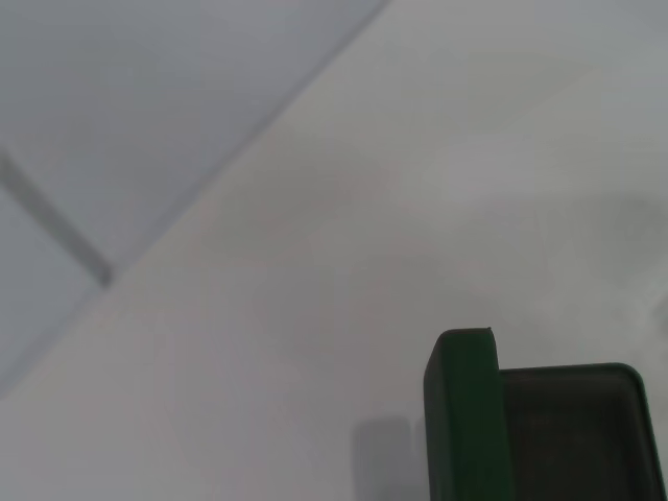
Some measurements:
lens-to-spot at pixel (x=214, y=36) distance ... 0.383 m
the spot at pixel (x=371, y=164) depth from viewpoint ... 0.417 m
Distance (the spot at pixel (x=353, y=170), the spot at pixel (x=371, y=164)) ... 0.012 m
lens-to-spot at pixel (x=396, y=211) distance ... 0.396 m
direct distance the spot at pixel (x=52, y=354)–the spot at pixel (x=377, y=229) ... 0.217 m
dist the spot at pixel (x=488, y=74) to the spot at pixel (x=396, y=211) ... 0.122 m
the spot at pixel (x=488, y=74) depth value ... 0.434 m
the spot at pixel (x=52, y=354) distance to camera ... 0.401 m
